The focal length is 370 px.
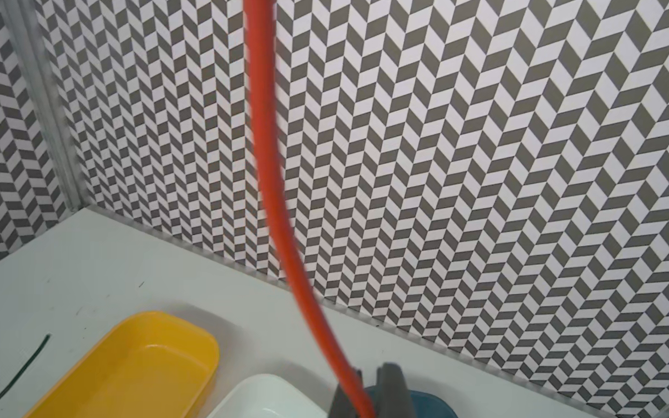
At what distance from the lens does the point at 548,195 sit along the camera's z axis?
47.4 cm

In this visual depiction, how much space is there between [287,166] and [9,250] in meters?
0.594

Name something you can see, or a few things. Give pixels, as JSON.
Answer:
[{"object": "separate thin red cable", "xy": [266, 122]}]

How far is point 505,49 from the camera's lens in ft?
1.335

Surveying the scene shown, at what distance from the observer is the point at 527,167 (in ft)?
1.525

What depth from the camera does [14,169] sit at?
2.351 ft

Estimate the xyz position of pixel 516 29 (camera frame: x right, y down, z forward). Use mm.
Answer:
(204, -189, 393)

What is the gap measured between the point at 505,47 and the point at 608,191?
0.210 m

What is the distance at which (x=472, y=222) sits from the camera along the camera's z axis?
532 mm

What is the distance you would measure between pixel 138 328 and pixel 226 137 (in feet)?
1.019

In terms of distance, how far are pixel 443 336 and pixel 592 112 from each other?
0.420 metres

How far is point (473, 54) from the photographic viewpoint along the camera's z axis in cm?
42.1

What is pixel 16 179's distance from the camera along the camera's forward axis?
726mm

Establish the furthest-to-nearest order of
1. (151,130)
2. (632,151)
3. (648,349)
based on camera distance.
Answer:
1. (151,130)
2. (648,349)
3. (632,151)

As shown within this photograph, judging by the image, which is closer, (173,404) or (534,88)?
(534,88)

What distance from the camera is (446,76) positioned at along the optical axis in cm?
44.2

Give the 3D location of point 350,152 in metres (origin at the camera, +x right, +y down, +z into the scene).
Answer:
(0.026, -0.080, 0.547)

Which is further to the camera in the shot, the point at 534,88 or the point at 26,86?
the point at 26,86
